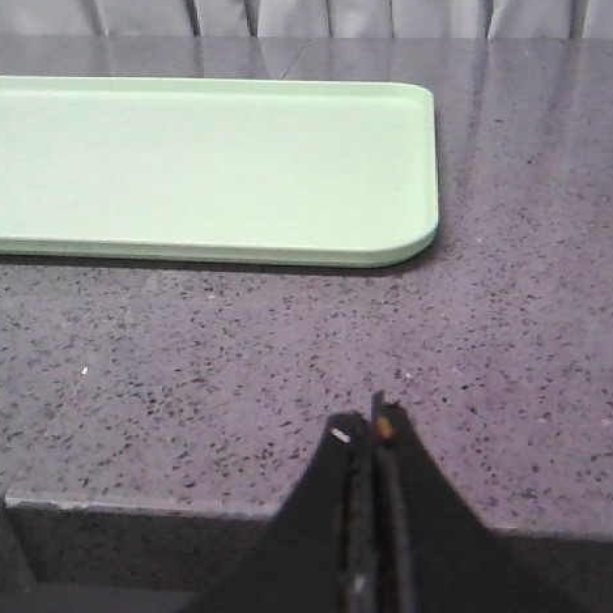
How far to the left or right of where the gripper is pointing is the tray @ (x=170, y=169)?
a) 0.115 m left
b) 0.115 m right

a

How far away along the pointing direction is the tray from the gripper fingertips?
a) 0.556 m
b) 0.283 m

b

